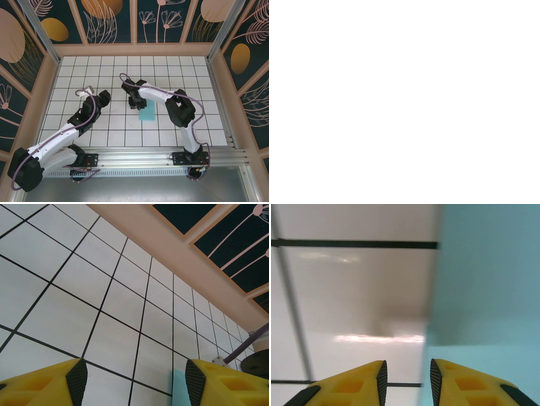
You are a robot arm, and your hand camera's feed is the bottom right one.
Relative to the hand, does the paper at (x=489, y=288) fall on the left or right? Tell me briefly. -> Confirmed: right.
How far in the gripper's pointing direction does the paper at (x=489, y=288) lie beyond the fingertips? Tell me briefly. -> 0.028 metres ahead.
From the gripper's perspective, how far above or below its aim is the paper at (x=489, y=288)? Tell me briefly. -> Around 0.037 metres up, I think.
